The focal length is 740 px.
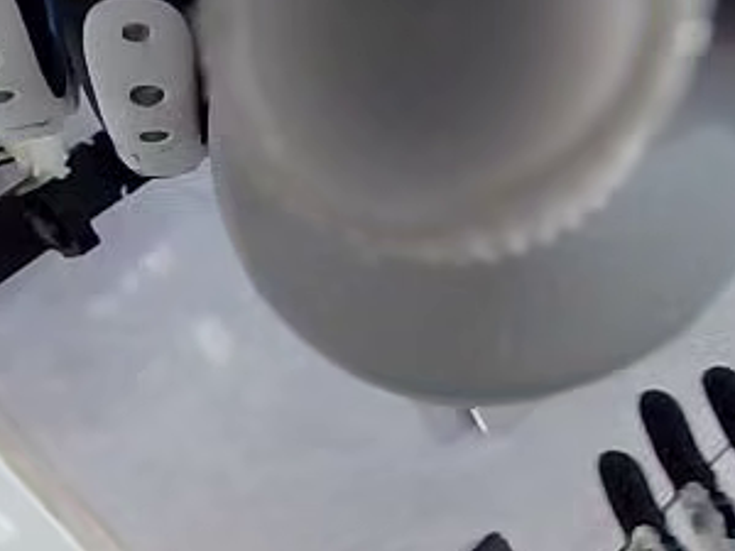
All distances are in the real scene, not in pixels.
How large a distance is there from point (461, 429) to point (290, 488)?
6.14 inches

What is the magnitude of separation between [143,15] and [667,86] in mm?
56

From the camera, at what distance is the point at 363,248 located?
0.067 m

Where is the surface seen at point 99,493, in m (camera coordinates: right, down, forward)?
(-0.182, 0.146, 0.513)

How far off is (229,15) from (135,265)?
46.4cm

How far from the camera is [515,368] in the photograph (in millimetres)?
77

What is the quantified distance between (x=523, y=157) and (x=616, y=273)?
0.018 meters

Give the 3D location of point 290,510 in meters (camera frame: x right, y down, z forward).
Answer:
(-0.059, 0.176, 0.583)

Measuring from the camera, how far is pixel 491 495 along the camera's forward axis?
671 mm

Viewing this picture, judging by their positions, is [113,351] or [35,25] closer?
[35,25]

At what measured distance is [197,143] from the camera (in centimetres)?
11.1

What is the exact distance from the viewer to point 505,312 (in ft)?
0.233

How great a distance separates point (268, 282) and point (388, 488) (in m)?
0.567

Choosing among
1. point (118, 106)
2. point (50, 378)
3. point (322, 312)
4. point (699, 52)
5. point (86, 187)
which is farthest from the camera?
point (50, 378)

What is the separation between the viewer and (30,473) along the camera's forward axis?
0.489 meters

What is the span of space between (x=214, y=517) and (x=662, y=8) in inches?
21.93

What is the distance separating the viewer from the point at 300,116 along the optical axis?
0.200 ft

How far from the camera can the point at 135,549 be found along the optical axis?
531 mm

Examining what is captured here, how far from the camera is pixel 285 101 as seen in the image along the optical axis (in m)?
0.061

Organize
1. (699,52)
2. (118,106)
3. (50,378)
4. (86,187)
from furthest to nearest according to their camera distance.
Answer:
(50,378) → (86,187) → (118,106) → (699,52)

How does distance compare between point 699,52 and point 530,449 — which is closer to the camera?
point 699,52

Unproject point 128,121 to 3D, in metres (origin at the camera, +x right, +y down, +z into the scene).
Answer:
(-0.037, -0.024, 0.110)

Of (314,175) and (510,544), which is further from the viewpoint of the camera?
(510,544)
